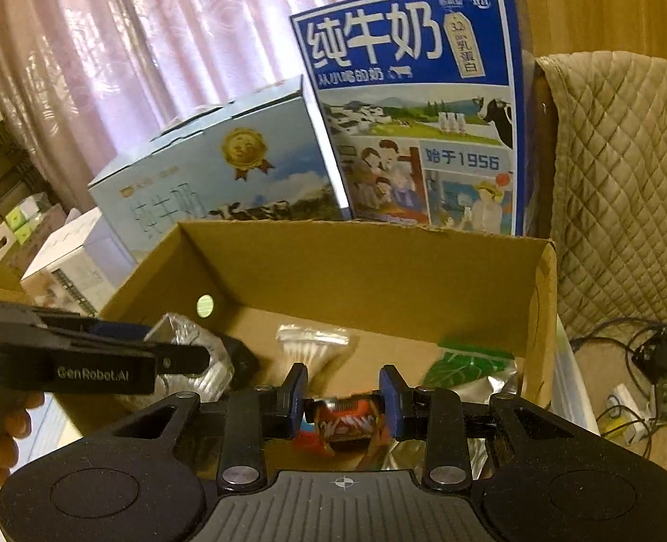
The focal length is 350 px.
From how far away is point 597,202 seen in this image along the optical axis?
375 millimetres

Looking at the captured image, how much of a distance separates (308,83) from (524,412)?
37.8cm

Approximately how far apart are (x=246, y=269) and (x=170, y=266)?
0.079m

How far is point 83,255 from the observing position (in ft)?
1.334

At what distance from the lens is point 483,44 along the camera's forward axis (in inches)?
8.81

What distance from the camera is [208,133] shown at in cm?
32.1

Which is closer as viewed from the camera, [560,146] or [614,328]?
[560,146]

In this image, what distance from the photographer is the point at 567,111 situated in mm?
315

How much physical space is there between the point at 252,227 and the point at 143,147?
0.691ft

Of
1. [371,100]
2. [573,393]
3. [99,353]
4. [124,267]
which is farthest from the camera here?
[124,267]

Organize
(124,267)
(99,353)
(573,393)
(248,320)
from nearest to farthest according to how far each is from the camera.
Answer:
(99,353)
(573,393)
(248,320)
(124,267)

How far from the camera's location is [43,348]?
10.5cm

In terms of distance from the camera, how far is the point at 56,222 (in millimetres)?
1046

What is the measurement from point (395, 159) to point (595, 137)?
0.272 m

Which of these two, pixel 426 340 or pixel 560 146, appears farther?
pixel 560 146

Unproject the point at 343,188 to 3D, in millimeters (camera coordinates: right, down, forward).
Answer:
(12, -104, 438)

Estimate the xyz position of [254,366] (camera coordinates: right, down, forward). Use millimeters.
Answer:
(-78, 92, 330)

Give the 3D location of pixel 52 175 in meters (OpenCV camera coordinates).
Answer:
(-1.473, -0.522, 1.370)

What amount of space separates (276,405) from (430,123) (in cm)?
30.0

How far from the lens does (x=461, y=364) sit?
0.250m

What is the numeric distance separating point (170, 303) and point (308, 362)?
6.14 inches

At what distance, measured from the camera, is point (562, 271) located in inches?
17.41

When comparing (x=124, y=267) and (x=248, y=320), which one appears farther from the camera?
(x=124, y=267)
